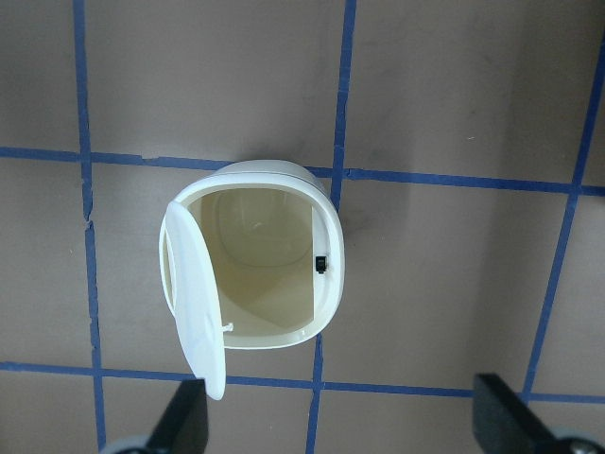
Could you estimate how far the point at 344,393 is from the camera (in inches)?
19.41

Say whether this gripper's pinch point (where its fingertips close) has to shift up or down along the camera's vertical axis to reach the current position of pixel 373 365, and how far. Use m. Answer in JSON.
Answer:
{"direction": "down", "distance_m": 0.096}

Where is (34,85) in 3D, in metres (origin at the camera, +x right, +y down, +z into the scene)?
(-0.253, -0.128, 0.402)

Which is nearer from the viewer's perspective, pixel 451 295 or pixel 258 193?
pixel 258 193

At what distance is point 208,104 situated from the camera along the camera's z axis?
16.09 inches

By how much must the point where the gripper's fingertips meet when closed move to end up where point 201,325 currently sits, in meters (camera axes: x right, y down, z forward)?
(-0.071, -0.003, 0.086)

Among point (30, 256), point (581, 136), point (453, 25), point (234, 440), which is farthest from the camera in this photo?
point (234, 440)

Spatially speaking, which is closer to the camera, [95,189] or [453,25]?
[453,25]

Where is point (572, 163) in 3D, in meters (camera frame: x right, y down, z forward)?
(0.257, -0.059, 0.424)

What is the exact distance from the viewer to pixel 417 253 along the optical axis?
44.9cm

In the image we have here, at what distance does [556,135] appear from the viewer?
0.417 metres

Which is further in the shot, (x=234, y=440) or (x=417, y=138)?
(x=234, y=440)

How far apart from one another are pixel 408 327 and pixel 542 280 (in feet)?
0.483

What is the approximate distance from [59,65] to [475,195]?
411 millimetres

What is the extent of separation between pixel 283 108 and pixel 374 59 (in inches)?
3.73

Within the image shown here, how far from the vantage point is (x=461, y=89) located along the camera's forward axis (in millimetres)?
406

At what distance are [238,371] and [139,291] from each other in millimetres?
139

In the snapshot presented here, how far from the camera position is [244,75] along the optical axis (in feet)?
1.319

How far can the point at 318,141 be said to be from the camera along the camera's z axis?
1.372ft

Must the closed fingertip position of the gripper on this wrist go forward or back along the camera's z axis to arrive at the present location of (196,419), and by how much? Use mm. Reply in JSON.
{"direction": "back", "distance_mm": 28}

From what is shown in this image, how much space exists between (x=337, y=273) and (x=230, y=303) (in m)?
0.126

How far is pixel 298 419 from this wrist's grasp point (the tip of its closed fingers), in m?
0.381

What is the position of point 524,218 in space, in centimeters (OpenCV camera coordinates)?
(21.7, -0.6, 43.9)

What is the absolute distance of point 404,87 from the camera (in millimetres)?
405

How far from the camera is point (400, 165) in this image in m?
0.425

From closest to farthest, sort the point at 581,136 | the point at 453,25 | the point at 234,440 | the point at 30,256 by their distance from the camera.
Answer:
1. the point at 453,25
2. the point at 581,136
3. the point at 30,256
4. the point at 234,440

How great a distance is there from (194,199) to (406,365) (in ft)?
1.031
